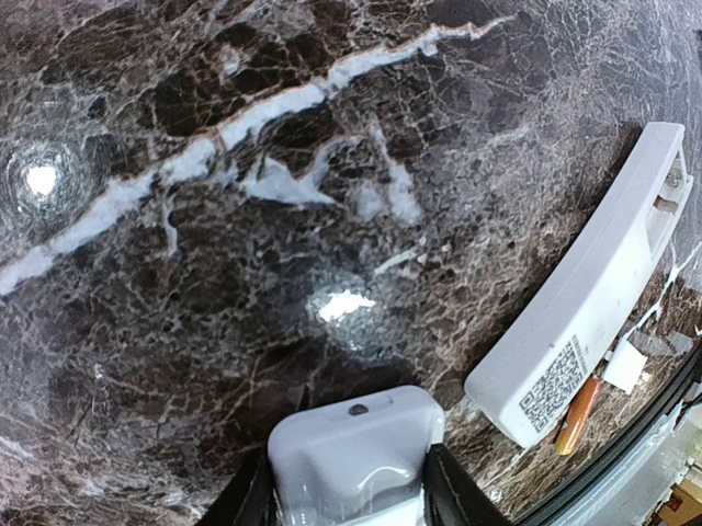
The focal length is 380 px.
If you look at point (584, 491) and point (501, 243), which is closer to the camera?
point (501, 243)

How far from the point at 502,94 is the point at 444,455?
99 millimetres

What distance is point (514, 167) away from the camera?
0.332 feet

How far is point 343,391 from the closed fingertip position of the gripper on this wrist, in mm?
20

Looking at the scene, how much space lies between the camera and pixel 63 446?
7.2cm

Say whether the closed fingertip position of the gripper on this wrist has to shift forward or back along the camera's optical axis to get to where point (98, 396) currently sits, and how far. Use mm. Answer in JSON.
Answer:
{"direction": "back", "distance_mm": 18}

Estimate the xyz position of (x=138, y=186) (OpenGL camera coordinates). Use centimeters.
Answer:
(-4.1, 1.6, -6.8)

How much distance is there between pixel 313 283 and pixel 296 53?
5.2 cm

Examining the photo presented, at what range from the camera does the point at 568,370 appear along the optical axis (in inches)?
4.08

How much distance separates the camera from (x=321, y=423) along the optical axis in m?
0.09

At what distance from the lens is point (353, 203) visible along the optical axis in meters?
0.09

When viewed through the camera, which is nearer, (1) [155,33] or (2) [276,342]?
(1) [155,33]

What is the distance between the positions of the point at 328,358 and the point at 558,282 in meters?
0.08

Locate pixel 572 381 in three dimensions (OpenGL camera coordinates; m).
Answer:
(0.078, -0.040, -0.107)

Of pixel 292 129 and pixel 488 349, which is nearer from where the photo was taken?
pixel 292 129

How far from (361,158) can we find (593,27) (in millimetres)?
116

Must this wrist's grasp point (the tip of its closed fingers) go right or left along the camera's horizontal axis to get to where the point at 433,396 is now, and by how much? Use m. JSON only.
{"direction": "right", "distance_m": 0.027}

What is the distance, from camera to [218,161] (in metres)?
0.07

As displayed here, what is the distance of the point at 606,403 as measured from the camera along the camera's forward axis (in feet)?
0.57

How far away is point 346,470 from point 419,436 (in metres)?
0.02

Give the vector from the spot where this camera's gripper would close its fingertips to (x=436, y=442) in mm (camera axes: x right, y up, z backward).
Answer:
(23, 6, 0)

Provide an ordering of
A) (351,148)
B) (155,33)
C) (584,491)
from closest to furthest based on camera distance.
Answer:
(155,33) < (351,148) < (584,491)

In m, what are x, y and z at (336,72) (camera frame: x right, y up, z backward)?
(-0.001, 0.043, -0.077)

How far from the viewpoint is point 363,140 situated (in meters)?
0.08

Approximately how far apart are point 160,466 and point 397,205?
0.09m

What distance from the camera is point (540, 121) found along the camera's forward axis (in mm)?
101

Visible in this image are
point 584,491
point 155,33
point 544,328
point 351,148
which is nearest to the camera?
point 155,33
